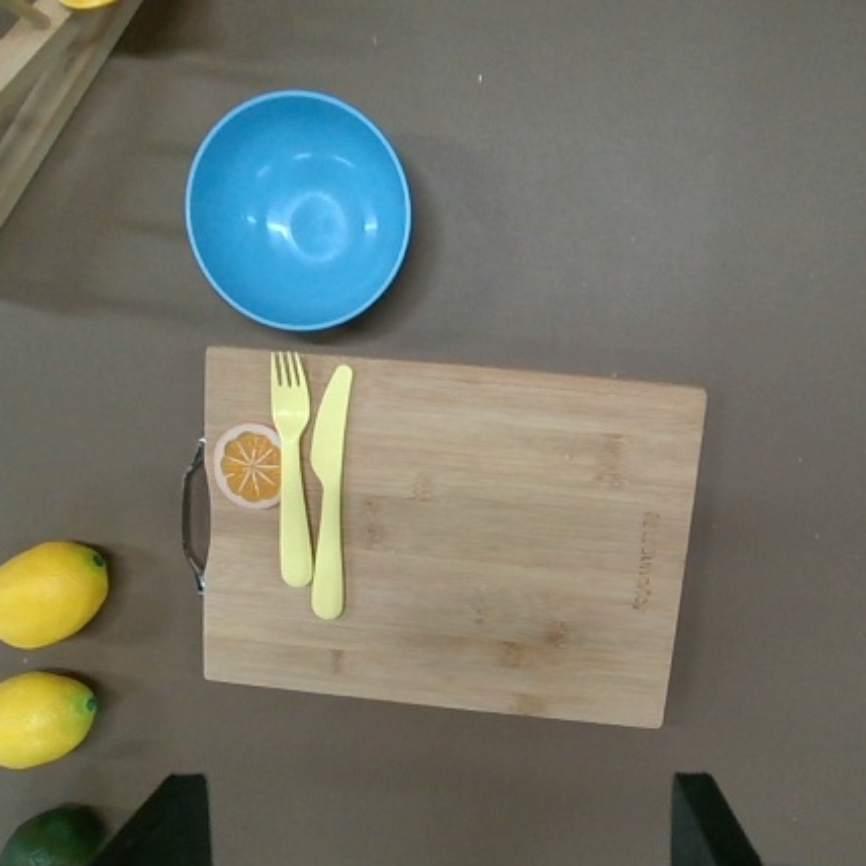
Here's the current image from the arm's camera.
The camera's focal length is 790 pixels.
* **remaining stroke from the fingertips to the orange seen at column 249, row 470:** 0.366 meters
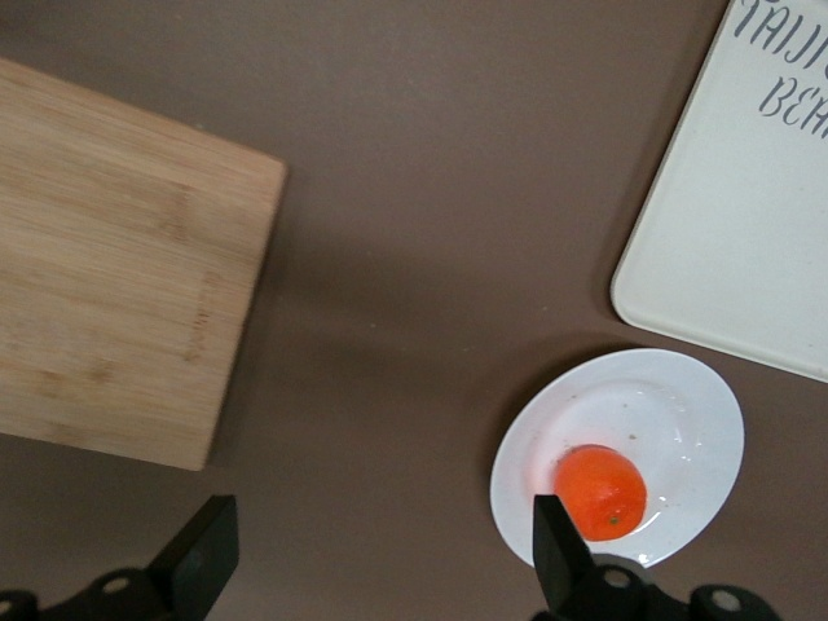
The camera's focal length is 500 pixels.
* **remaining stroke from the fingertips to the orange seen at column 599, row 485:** 0.228 meters
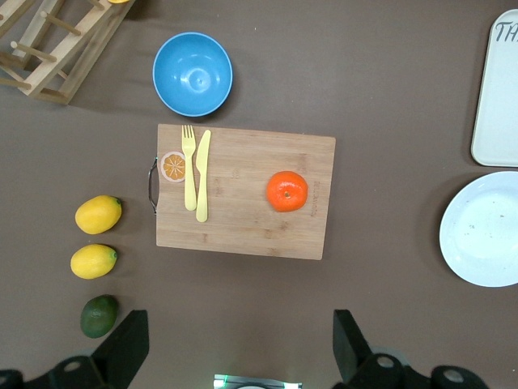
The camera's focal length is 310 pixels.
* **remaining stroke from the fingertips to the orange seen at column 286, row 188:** 0.372 meters
